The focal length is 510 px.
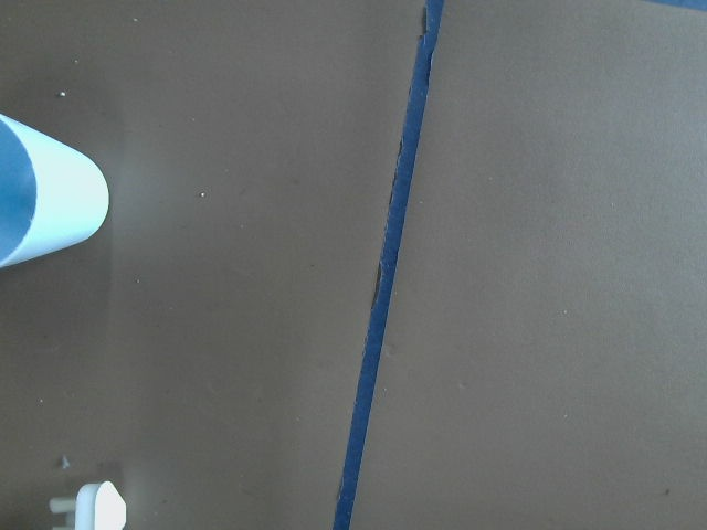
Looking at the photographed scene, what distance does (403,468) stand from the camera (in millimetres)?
314

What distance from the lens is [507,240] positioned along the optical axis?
0.30 meters

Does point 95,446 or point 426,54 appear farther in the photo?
point 95,446

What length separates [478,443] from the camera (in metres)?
0.31

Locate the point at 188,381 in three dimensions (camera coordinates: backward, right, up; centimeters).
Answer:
(-31.2, -10.2, -7.2)

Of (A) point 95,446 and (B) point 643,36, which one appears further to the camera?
(A) point 95,446

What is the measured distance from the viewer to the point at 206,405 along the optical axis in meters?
0.31

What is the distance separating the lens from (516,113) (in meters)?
0.29

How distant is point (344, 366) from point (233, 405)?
0.237 feet

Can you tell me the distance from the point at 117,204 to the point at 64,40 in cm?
9.9

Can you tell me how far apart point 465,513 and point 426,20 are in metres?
0.30

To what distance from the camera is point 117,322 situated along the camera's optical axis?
0.31m

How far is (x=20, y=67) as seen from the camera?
0.30 meters

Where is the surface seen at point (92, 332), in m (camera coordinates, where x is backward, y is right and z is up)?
(-0.310, -0.160, -0.042)

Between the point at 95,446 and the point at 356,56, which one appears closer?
the point at 356,56

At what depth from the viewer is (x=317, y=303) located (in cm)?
30.6

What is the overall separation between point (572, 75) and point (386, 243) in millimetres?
143

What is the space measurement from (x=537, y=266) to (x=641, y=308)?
0.219ft

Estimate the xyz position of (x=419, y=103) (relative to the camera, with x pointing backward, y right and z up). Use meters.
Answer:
(-0.295, 0.037, 0.092)

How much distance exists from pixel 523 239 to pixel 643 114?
98mm

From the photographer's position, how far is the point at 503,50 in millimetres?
291
